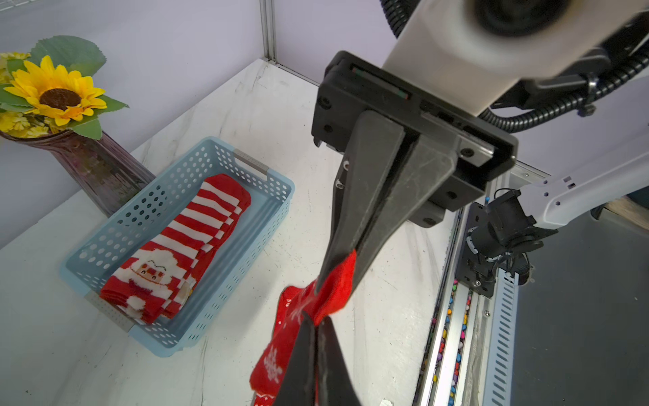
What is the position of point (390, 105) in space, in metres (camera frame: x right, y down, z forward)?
(0.034, -0.042, 0.108)

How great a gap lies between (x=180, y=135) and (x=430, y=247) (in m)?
0.63

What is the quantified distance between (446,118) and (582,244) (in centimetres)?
70.2

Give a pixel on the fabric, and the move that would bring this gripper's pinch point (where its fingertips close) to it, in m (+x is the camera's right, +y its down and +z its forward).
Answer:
(332,291), offset (0.005, -0.016, -0.003)

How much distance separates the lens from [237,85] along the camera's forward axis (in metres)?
0.67

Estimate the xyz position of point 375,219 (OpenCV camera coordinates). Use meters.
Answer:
(0.025, 0.008, 0.103)

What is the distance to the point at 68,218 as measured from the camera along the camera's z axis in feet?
1.40

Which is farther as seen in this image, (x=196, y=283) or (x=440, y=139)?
(x=196, y=283)

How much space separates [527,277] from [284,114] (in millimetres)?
670

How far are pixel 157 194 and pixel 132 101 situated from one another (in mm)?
243

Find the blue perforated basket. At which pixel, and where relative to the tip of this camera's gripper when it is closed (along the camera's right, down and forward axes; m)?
(224, 282), offset (-0.137, 0.061, 0.234)

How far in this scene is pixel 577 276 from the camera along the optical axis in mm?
486

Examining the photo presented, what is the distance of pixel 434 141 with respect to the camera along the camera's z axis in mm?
104

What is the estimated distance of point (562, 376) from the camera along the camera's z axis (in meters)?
0.39

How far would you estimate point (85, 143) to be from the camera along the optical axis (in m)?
0.30

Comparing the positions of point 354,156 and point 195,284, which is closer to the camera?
point 354,156

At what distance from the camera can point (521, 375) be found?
38.3cm

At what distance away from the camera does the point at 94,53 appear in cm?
30.0
